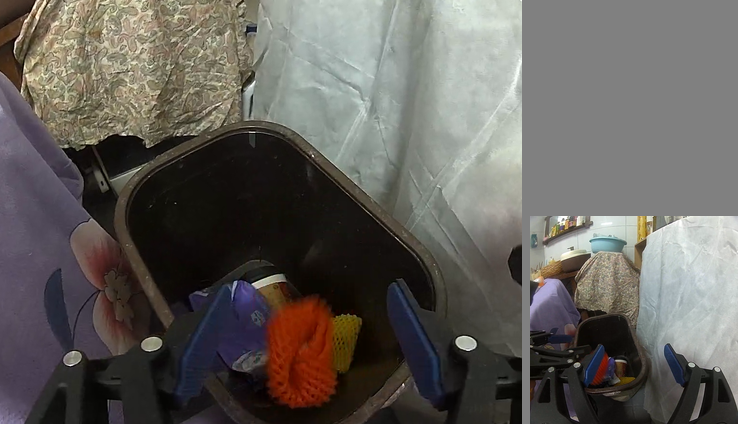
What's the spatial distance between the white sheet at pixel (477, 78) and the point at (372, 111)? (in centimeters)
Looks like 16.4 cm.

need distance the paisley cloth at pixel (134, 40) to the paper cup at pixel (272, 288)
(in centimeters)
It's about 57.3 cm.

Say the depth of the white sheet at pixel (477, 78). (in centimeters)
Depth: 17.0 cm.

